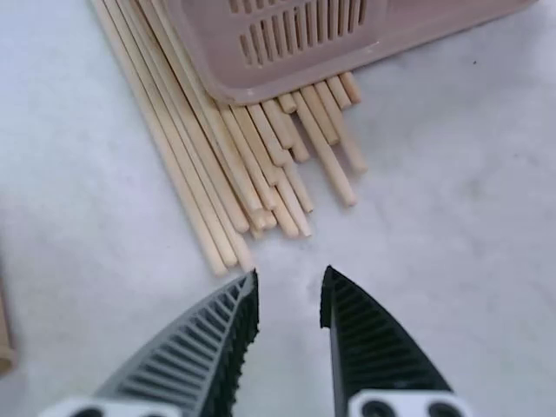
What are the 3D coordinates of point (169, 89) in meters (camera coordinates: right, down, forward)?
(-0.047, -0.052, 0.170)

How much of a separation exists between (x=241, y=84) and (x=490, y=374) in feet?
0.48

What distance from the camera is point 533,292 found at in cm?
13.3

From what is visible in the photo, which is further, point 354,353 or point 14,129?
point 14,129

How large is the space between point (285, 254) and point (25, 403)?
0.394ft

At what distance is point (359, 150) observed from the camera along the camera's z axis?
153 mm

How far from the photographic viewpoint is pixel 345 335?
3.85 inches

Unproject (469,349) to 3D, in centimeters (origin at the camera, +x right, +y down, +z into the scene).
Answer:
(6.3, 4.6, 13.0)

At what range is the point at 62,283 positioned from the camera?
0.17m

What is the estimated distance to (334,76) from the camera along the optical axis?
0.548 ft

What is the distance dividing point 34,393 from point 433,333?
0.16 meters

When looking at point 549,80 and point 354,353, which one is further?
point 549,80

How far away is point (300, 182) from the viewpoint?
15.5 centimetres

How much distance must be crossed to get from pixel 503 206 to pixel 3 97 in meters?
0.23

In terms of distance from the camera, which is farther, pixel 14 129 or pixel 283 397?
pixel 14 129

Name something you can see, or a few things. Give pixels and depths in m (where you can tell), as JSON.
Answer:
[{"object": "basket", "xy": [287, 35]}, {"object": "chopsticks", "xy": [253, 156], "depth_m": 0.158}]

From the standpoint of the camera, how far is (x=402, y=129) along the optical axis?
6.12 inches

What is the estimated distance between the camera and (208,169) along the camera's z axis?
0.517 feet
